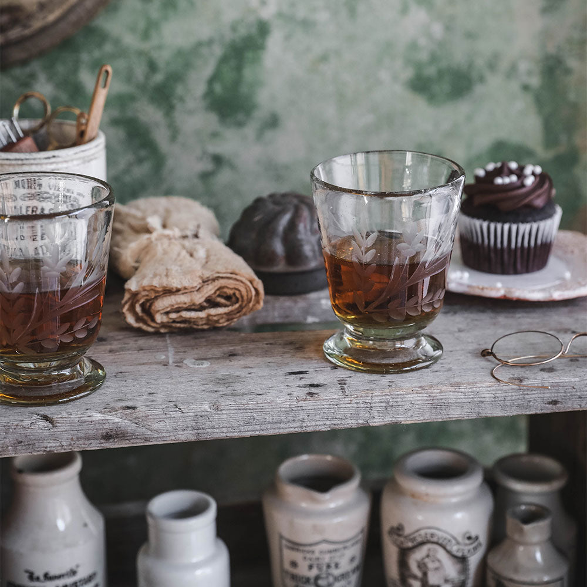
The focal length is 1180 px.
depth of the folded fabric roll at (178,267)
Answer in meters. Tell me briefly.
Answer: Estimated at 0.713m.
how wide would u say the fluted bundt mold at (281,242) is
Answer in meters. Tell me briefly.
Answer: Just about 0.069m.
What's the chocolate cupcake at (508,219)'s width (meters)? Answer in a sentence.
Answer: That'd be about 0.065m.
Out of the antique glassware at (386,253) and the fluted bundt mold at (281,242), which one is the farther away? Answer in a sentence.
Answer: The fluted bundt mold sits farther back.
What's the end-to-end length of the cupcake paper liner at (508,244) (meters)? Answer in a sentence.
Answer: I'd say 0.061m.
